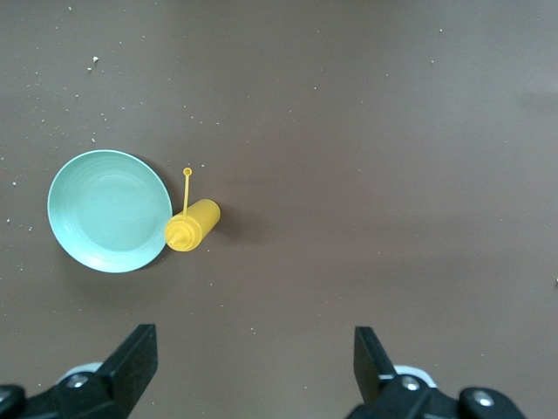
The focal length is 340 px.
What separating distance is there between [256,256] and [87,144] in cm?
32.8

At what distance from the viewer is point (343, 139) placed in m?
0.539

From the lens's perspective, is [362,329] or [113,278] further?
[113,278]

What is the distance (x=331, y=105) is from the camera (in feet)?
1.738

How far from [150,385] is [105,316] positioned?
15.4 centimetres

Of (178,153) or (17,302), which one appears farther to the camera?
(17,302)

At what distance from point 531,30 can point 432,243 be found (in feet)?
1.176

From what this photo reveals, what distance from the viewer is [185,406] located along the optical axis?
24.52 inches

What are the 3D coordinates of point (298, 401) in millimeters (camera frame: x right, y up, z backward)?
(32, -354, -622)

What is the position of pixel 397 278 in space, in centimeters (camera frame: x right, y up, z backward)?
(20.0, -11.5, -58.1)

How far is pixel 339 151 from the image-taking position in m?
0.542

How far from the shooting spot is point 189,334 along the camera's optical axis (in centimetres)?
59.7

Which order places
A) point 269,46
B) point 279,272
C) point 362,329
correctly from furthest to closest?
1. point 279,272
2. point 269,46
3. point 362,329

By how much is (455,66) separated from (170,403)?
0.760 metres

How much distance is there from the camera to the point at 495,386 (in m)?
0.618

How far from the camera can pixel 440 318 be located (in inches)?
23.40

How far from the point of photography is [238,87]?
525 millimetres

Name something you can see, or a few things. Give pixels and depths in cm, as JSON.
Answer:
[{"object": "mint green plate", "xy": [105, 210], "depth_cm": 55.3}, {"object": "yellow bottle", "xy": [193, 226], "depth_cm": 41.4}]
